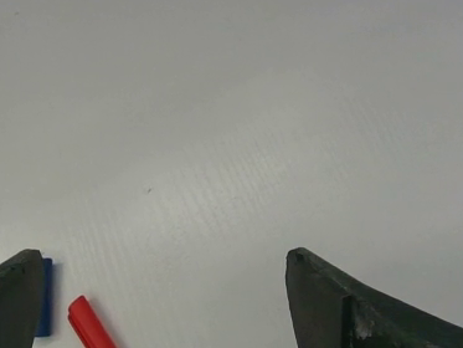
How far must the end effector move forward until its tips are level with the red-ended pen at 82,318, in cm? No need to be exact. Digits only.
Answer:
3
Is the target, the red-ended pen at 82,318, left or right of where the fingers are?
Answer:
left
